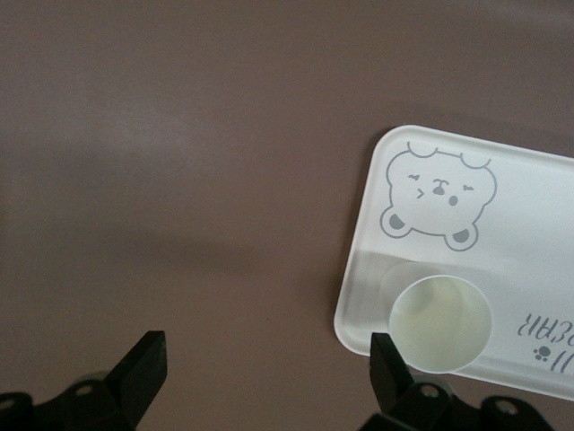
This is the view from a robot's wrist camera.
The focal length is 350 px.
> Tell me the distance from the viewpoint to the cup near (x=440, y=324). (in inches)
13 inches.
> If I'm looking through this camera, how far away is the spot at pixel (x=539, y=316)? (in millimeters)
334 millimeters.
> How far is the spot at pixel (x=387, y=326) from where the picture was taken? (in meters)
0.26 meters.
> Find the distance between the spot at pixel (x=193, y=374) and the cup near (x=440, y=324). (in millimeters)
256 millimeters.
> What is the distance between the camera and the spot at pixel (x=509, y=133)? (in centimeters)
32 centimeters.
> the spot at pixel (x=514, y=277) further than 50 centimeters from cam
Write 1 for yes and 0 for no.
0
